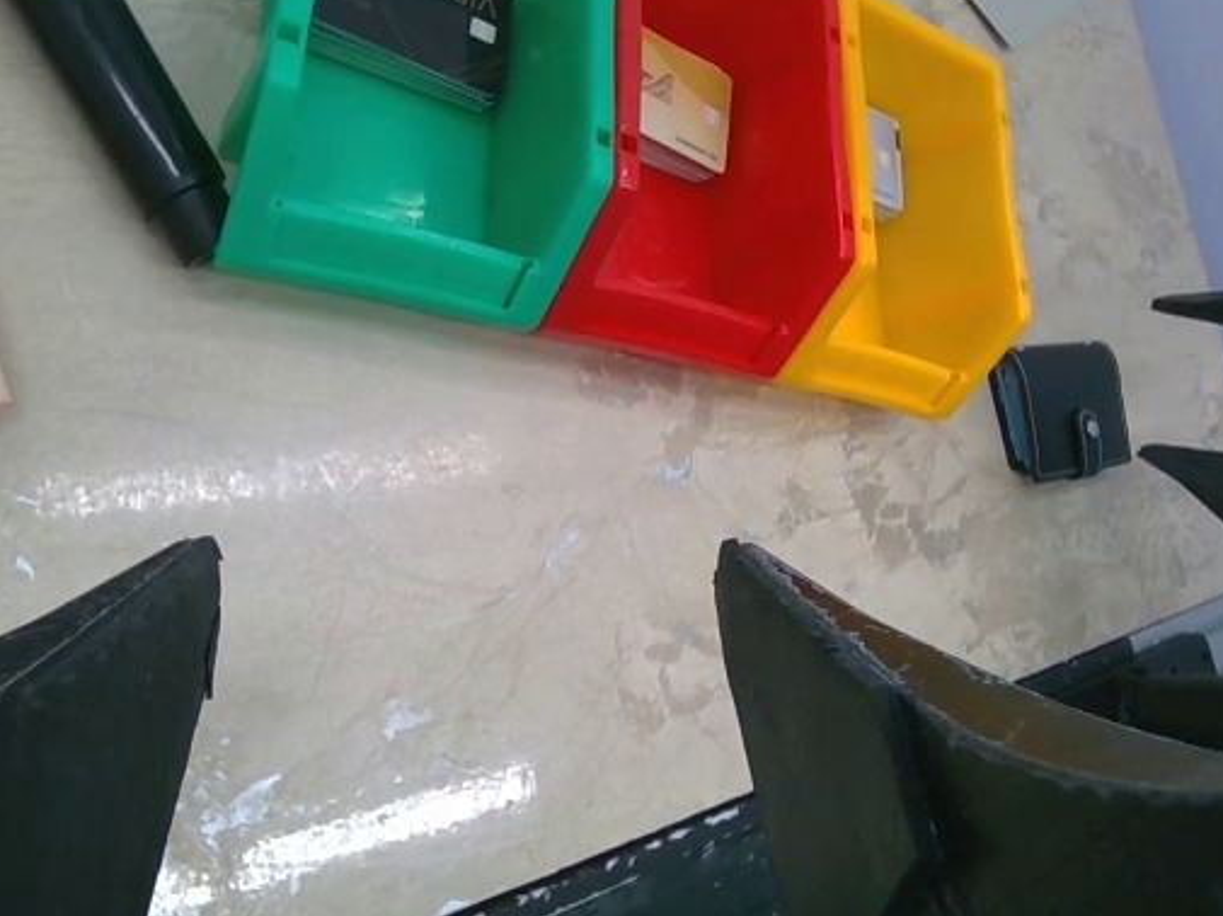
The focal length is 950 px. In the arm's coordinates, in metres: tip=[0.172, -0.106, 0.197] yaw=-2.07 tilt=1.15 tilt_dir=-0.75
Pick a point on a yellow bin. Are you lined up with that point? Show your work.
Yellow bin: at (928, 308)
Going straight down, the gripper lands at: (208, 597)
Error right in the picture ~ 0.342 m
Error up in the picture ~ 0.149 m
Picture right, in the arm's axes = (cos(yaw), sin(yaw)) = (cos(-2.07), sin(-2.07)) = (-0.479, -0.878)
Picture up, in the arm's axes = (-sin(yaw), cos(yaw)) = (0.878, -0.479)
Move = error right * picture right + error up * picture up = 0.342 * (-0.479, -0.878) + 0.149 * (0.878, -0.479) = (-0.033, -0.372) m
Goal = tip + move = (0.172, -0.106) + (-0.033, -0.372) = (0.139, -0.478) m
Length of the move = sqrt((-0.033)**2 + (-0.372)**2) = 0.373 m
Lined up (within 0.02 m)? 0.373 >= 0.02, so no
